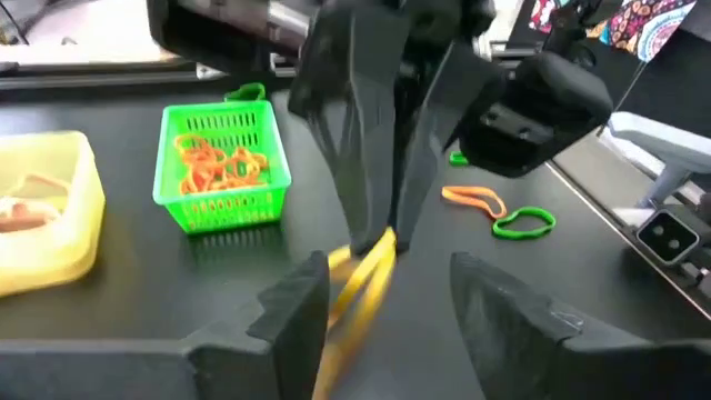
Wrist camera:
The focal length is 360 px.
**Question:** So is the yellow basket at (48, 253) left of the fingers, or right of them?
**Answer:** left

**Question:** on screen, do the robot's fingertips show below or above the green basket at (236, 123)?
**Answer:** below

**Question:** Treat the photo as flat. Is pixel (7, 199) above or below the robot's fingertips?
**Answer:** above

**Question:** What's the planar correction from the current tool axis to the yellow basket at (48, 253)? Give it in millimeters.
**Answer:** left 242; down 70

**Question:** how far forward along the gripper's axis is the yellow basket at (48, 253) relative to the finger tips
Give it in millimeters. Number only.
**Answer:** 139

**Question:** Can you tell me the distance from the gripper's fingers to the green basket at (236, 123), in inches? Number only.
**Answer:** 14.3

